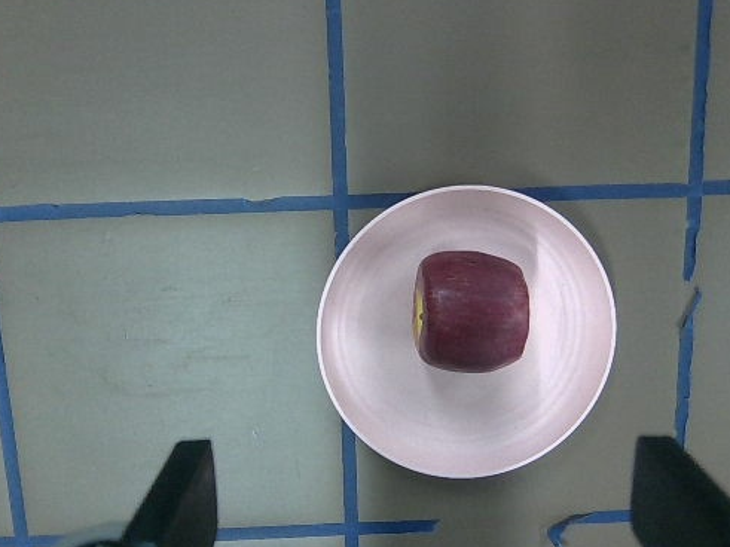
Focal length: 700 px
<question>If the apple at (470, 295) marks the destination, how far should the plate at (443, 424) travel left/right, up/down and forward/back as the camera sees it? (in inches)</question>
<answer>Right 0.3 inches, up 3.6 inches, back 3.4 inches.</answer>
<question>Is the plate at (443, 424) too wide to fit between the fingers when they open to 4.9 inches?</question>
<answer>Yes.</answer>
